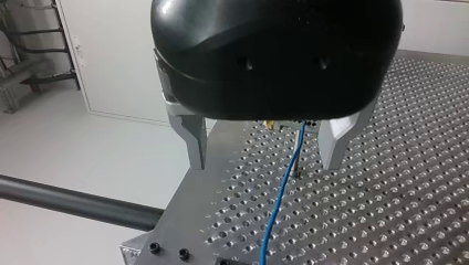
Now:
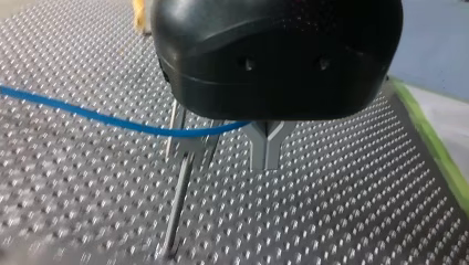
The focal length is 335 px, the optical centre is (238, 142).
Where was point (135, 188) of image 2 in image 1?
out of view
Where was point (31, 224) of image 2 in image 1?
out of view
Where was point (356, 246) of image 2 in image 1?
out of view
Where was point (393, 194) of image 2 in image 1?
out of view
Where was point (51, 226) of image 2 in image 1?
out of view
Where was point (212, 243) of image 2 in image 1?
out of view
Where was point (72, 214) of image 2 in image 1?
out of view
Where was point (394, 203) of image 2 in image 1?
out of view
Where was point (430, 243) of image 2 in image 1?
out of view
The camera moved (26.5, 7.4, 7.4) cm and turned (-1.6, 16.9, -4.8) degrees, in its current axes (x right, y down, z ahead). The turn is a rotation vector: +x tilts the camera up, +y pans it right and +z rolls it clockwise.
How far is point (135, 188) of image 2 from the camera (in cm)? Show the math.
In image 1: out of view, so can't triangulate
Estimated depth ≈ 33.9 cm
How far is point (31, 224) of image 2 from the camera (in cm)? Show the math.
In image 1: out of view, so can't triangulate
Estimated depth ≈ 27.8 cm
